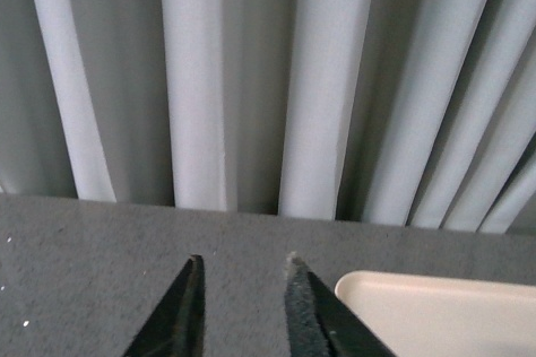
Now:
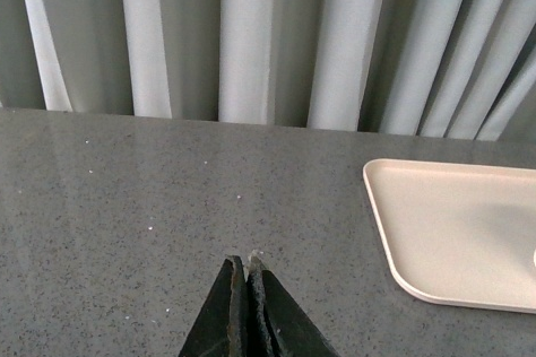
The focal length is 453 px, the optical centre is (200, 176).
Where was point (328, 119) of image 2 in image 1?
[301, 206]
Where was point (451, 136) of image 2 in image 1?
[449, 227]
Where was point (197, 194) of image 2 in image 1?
[123, 326]
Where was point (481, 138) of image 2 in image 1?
[485, 230]
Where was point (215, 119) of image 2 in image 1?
[170, 204]
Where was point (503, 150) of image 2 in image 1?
[513, 249]
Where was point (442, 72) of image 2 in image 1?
[436, 158]
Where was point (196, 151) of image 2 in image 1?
[135, 254]
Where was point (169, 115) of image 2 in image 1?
[113, 201]
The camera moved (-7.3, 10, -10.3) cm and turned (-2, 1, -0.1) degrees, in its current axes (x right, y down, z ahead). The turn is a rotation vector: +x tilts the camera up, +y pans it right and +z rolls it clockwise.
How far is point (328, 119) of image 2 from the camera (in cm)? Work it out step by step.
Same point in image 1: (301, 206)
Lens distortion: small
Corrected for the turn = (301, 206) rotated by (2, -1, 0.1) degrees = (293, 190)
Disparity in y = 190 − 119 = 71 px
Pixels from centre = 190 − 176 = 14 px
Depth = (focal length × move down − pixels from centre × move ahead) ÷ disparity = (453 × 10 − 14 × (-10.3)) ÷ 71 = (4530 − (-144.2)) ÷ 71 = 4674.2 ÷ 71 = 65.8 cm
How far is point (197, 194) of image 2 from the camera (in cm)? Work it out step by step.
Same point in image 1: (123, 326)
Lens distortion: small
Corrected for the turn = (123, 326) rotated by (2, -1, 0.1) degrees = (115, 309)
Disparity in y = 309 − 194 = 115 px
Pixels from centre = 309 − 176 = 133 px
Depth = (focal length × move down − pixels from centre × move ahead) ÷ disparity = (453 × 10 − 133 × (-10.3)) ÷ 115 = (4530 − (-1369.9)) ÷ 115 = 5899.9 ÷ 115 = 51.3 cm
